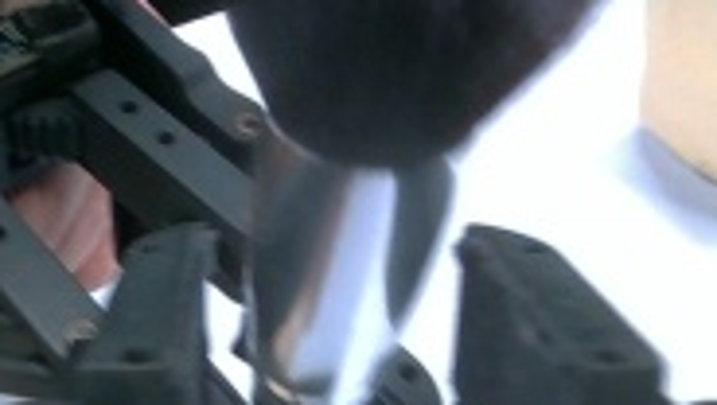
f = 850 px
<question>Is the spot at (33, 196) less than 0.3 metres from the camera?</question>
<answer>yes</answer>
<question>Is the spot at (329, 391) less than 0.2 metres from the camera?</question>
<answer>yes</answer>
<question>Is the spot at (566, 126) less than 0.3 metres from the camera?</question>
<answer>no</answer>
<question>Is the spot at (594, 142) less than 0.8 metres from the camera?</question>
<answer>yes</answer>
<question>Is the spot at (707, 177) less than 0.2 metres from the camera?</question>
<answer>no</answer>
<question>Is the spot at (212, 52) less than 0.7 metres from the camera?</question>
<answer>yes</answer>
